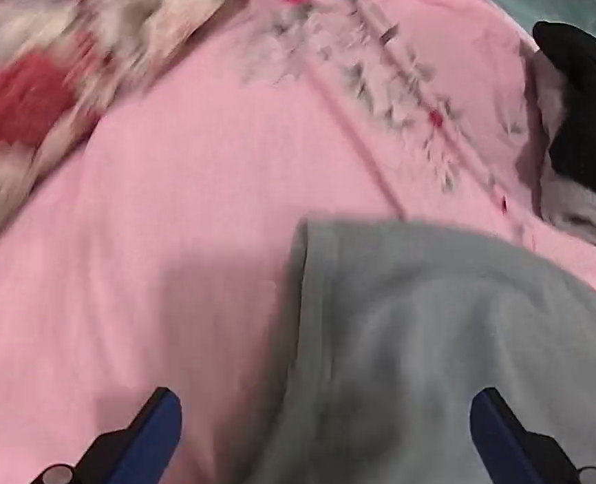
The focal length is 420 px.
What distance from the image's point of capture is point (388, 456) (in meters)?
0.190

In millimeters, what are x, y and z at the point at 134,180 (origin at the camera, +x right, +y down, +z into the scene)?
(-97, -37, 237)

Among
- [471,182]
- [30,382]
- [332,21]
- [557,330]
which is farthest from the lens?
[332,21]

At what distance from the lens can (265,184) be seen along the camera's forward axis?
26.1cm

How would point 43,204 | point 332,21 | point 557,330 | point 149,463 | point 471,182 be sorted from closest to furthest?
1. point 149,463
2. point 43,204
3. point 557,330
4. point 471,182
5. point 332,21

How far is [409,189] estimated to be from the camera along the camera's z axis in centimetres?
28.9

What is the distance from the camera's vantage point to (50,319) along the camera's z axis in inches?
7.34

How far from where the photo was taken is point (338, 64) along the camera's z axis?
0.329 metres

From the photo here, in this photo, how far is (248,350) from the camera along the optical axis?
0.210m

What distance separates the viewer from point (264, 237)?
24.4cm

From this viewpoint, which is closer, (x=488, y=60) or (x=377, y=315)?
(x=377, y=315)

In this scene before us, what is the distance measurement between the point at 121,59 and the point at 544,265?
0.332m

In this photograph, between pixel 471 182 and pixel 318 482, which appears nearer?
pixel 318 482

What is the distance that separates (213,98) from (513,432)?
0.273m

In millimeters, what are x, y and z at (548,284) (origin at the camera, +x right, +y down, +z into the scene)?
(191, 30, 283)

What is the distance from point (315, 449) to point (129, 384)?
0.096 meters

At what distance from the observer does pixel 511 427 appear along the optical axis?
0.273ft

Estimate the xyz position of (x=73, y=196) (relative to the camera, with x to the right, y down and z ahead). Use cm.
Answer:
(-12.9, -2.8, 21.9)

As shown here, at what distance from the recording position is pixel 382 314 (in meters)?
0.225

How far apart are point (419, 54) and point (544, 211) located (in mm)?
187

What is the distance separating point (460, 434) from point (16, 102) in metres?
0.291

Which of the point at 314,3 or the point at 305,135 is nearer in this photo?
the point at 305,135

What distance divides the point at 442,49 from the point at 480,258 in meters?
0.235
